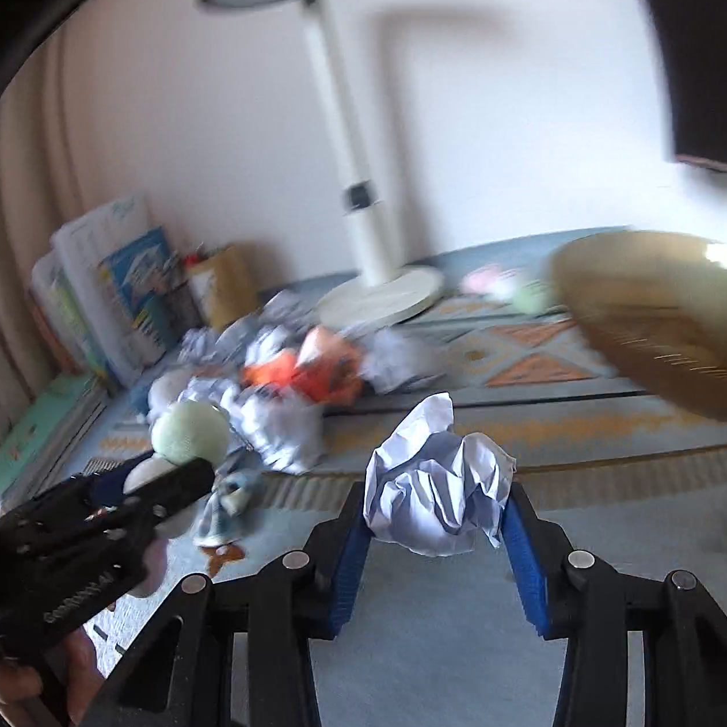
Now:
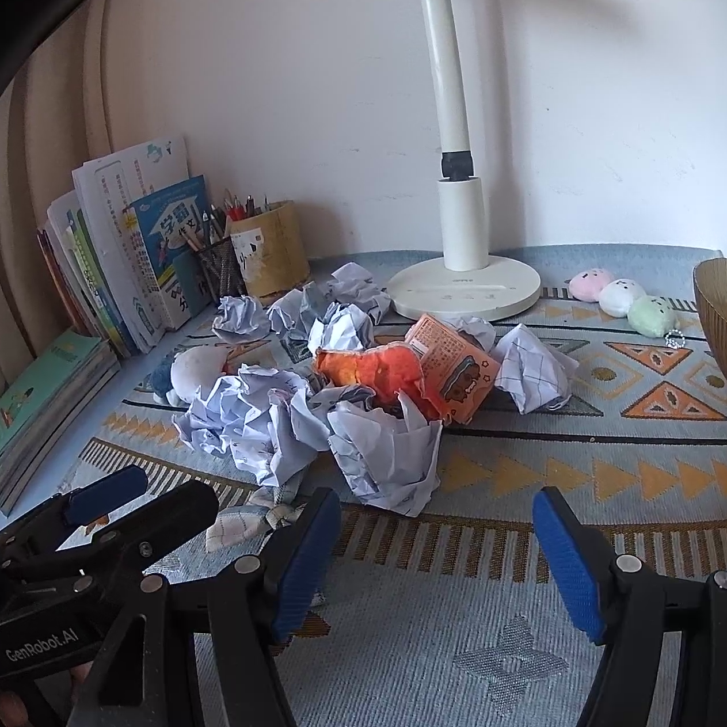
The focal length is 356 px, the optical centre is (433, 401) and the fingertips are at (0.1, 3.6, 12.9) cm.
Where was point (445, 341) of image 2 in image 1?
[329, 346]
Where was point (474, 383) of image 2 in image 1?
[349, 375]
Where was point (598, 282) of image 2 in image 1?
[491, 275]
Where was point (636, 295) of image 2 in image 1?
[523, 281]
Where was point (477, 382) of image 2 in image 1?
[352, 374]
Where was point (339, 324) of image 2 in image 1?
[265, 343]
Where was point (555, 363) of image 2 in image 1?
[422, 351]
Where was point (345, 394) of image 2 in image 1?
[256, 392]
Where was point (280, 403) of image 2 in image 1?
[216, 403]
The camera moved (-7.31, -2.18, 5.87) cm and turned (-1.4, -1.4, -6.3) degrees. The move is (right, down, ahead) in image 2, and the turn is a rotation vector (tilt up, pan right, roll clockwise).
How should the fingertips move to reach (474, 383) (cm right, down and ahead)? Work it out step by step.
Match in image 1: (349, 375)
Lens distortion: small
With the camera's turn undone = (349, 375) rotated by (1.4, 1.4, 6.3) degrees = (362, 358)
Disparity in x = 362 - 474 = -112 px
Pixels from centre = 362 - 433 = -71 px
Depth = (focal length * move right - pixels from centre * move ahead) / disparity = (356 * (-7.31) - (-71) * 5.87) / (-112) = (-2602.36 - (-416.77)) / (-112) = -2185.59 / (-112) = 19.5 cm
Right of the camera = (x - centre x) * depth / focal length = (474 - 433) * 19.5 / 356 = 2.2 cm
Down from the camera = (y - centre y) * depth / focal length = (383 - 401) * 19.5 / 356 = -1.0 cm
Offset = (right, down, depth) - fingertips = (2.2, -1.0, 19.5) - (0.1, 3.6, 12.9) = (2.1, -4.6, 6.6) cm
Would the fingertips close on that exact spot? no
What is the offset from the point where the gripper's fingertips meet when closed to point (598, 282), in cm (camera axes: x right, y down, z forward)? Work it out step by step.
Match in image 1: (491, 275)
Lens distortion: too large to triangulate
Depth: about 29.3 cm
Right of the camera: about 15.4 cm
Down from the camera: about -11.1 cm
Offset = (right, down, depth) - fingertips = (15.4, -11.1, 29.3) - (0.1, 3.6, 12.9) = (15.3, -14.7, 16.4) cm
Would the fingertips close on that exact spot? no
